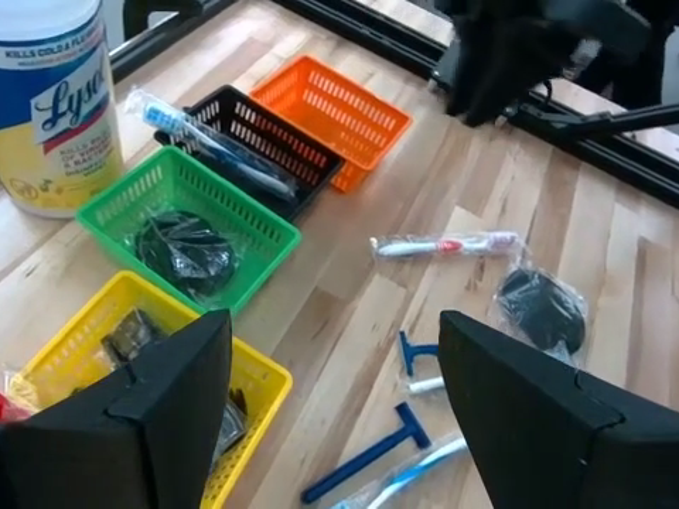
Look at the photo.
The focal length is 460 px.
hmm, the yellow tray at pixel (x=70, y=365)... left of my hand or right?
Left
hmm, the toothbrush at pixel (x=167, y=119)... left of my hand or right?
Left
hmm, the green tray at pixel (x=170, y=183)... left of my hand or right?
Left
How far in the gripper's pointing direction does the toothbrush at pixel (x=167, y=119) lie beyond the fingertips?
348 millimetres
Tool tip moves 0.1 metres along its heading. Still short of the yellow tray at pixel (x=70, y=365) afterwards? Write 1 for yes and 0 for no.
1
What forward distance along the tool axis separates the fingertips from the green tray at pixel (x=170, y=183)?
353 millimetres
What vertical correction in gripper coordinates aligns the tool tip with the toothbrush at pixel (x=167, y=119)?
Up: 32 millimetres
